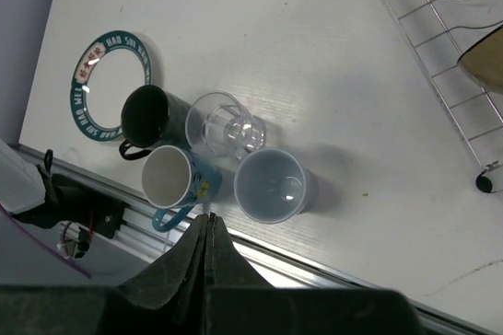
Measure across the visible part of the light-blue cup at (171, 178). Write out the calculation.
Real size ~ 9.0 cm
Edge pixels: (152, 152), (192, 207)
Size in the image = sqrt((192 - 152)**2 + (207 - 152)**2) = 68 px
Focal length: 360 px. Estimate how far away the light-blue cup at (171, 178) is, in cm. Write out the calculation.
Distance from the camera = focal length * real size / size in the image = 360 * 9.0 / 68 = 47.6 cm
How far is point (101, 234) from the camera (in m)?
0.640
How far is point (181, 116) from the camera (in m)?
0.505
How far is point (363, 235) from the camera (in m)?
0.442
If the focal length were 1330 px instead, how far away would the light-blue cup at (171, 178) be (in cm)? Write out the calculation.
Distance from the camera = focal length * real size / size in the image = 1330 * 9.0 / 68 = 176.0 cm
